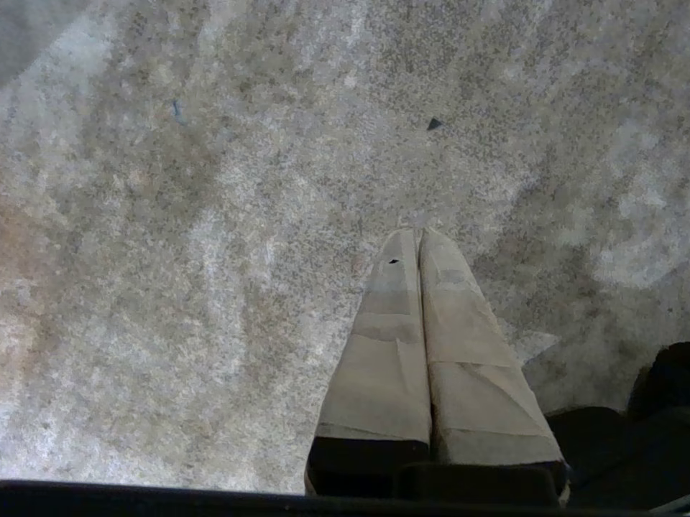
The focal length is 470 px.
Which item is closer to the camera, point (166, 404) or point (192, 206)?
point (192, 206)

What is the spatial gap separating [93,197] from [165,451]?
30.6 centimetres

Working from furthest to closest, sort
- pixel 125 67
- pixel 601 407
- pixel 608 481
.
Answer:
1. pixel 601 407
2. pixel 125 67
3. pixel 608 481

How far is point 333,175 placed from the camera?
1.541 feet

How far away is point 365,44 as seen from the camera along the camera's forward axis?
43.7 cm

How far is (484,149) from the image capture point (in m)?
0.451

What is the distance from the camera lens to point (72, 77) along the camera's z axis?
1.538 ft

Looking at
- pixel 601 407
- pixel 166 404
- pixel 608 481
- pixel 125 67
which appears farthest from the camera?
pixel 166 404

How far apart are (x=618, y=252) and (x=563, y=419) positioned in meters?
0.187

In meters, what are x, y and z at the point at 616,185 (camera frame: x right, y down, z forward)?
(0.269, -0.072, 0.448)

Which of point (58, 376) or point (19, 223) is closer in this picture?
point (19, 223)

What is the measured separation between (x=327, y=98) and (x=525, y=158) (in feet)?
0.662

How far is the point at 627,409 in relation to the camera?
19.97 inches

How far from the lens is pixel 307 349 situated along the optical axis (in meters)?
0.519

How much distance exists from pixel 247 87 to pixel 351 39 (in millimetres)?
109

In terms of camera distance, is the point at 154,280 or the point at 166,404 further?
the point at 166,404

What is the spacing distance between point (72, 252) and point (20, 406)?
0.213 metres

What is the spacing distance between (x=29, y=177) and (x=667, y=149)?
640 millimetres

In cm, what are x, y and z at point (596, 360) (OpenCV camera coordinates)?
(27.7, 11.2, 49.6)

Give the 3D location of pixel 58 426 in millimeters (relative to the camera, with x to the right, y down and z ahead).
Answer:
(-342, 201, 574)

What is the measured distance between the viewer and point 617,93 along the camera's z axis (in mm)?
427

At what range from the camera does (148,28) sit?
0.451 m

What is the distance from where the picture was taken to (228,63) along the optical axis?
45.2 centimetres
